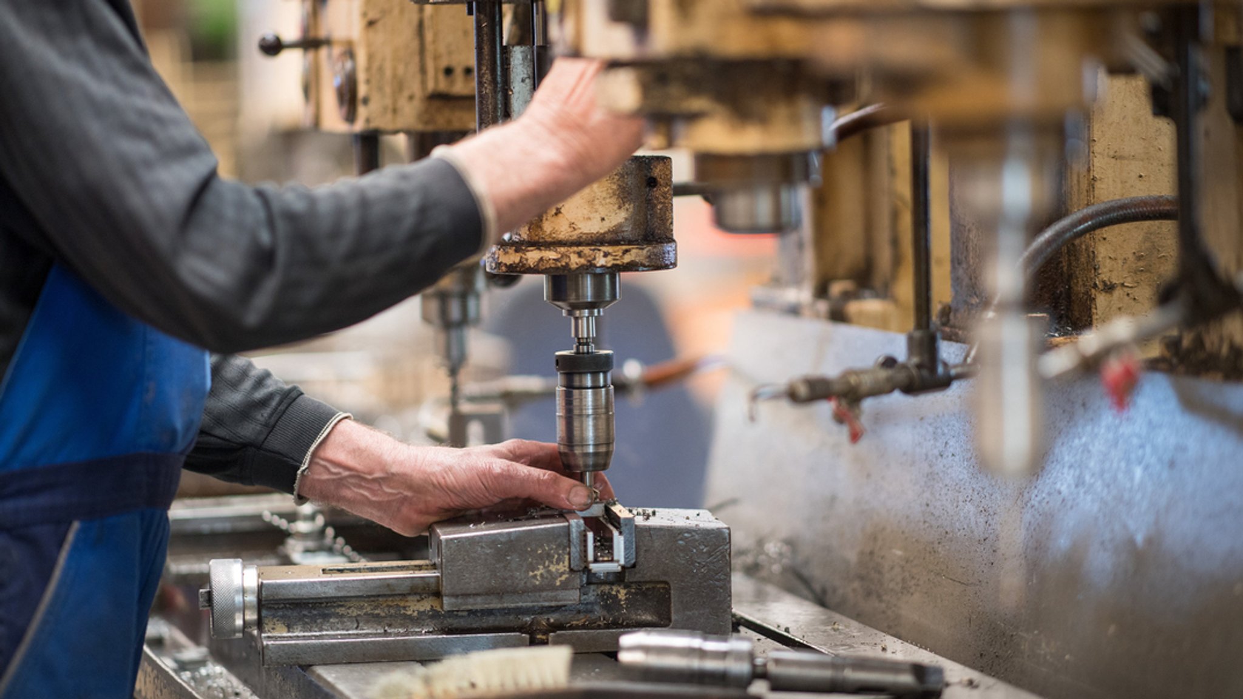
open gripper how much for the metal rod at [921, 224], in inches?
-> 0.6 in.
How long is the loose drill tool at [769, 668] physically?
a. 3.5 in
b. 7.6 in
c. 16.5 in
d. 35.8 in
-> b.
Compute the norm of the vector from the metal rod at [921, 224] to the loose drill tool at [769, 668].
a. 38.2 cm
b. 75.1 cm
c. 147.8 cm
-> a.
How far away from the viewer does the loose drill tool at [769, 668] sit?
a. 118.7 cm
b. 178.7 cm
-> a.
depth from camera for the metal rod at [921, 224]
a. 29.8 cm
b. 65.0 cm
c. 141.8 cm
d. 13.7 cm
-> c.
